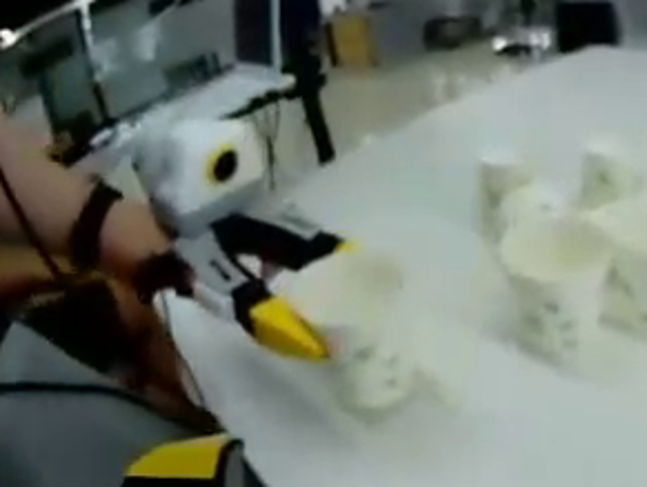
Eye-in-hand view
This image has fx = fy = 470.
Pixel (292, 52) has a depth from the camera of 32.1 in.
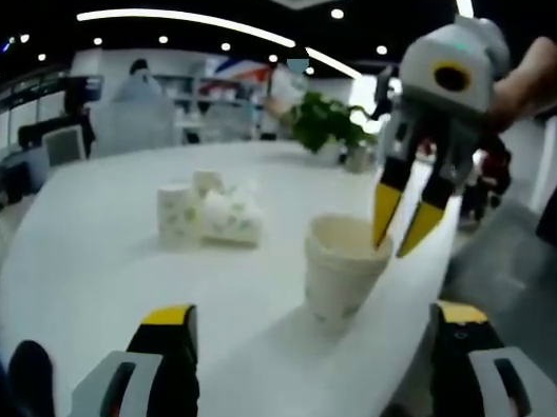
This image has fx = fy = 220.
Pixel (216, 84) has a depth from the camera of 181.4 in.
